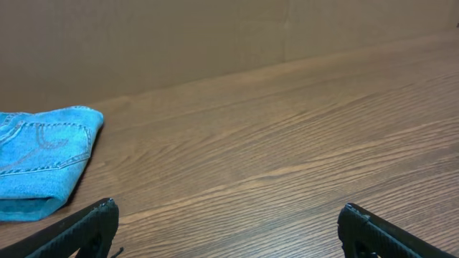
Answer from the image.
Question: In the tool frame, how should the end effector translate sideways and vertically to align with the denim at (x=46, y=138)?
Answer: 11.3 inches to the left, 3.9 inches down

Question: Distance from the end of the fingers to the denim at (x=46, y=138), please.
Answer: 15.4 inches

